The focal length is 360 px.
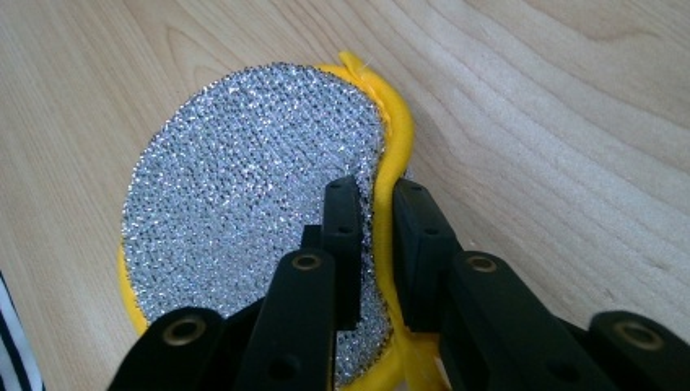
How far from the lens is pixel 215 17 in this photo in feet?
0.550

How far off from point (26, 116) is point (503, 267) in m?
0.243

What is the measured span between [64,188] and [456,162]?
0.607 feet

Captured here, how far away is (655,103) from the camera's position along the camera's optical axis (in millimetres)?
114

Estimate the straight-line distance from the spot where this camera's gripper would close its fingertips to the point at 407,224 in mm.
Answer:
30

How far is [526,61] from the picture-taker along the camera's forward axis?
0.127m

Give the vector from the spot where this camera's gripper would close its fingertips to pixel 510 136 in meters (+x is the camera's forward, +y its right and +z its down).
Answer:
(0.011, 0.049, -0.027)

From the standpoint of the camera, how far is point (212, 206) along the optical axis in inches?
4.26

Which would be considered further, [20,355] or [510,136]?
[20,355]

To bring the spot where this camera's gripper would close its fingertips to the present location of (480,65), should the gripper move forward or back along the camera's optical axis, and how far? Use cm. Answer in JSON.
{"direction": "forward", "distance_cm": 1.8}

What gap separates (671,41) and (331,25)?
0.394 ft

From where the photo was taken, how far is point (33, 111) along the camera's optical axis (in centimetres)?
19.0

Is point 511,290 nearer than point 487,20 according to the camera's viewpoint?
Yes

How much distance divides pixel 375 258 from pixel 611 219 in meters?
0.079

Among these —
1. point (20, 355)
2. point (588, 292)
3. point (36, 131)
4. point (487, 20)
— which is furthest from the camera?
point (36, 131)

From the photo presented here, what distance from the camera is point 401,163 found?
102 millimetres

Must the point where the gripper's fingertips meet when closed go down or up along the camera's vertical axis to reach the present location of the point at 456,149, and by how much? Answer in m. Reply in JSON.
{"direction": "up", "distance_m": 0.023}

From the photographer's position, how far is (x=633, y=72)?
117mm

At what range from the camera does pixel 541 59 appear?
4.94 inches

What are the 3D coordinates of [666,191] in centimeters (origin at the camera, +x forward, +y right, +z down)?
(10.9, 10.0, -0.1)

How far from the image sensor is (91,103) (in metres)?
0.179

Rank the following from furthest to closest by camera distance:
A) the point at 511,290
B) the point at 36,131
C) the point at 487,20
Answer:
1. the point at 36,131
2. the point at 487,20
3. the point at 511,290

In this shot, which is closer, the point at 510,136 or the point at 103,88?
the point at 510,136

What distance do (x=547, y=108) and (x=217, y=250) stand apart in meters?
0.119

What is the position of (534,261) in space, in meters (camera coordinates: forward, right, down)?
(0.115, 0.062, 0.022)

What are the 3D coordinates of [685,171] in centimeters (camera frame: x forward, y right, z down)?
(10.8, 10.5, -0.7)

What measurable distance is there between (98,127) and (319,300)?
172 millimetres
